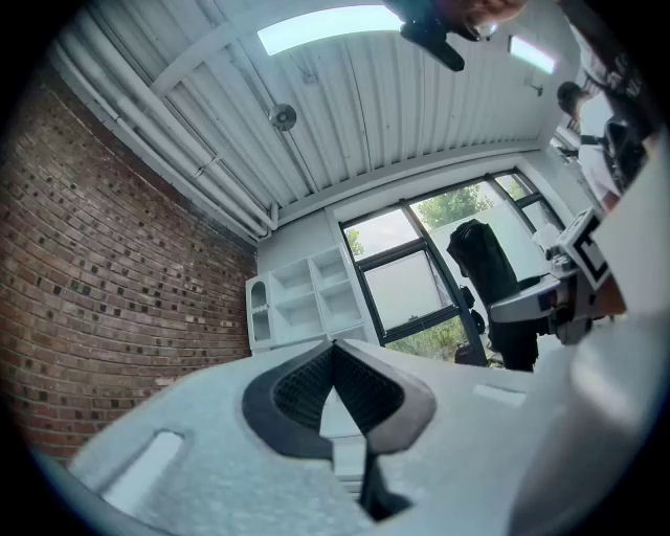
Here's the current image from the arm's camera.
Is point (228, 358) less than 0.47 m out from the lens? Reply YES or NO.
NO.
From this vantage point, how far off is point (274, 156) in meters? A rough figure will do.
1.4
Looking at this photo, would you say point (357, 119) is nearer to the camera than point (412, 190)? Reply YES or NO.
YES.
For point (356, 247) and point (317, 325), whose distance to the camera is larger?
point (356, 247)
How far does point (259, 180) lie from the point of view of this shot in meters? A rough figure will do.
1.5
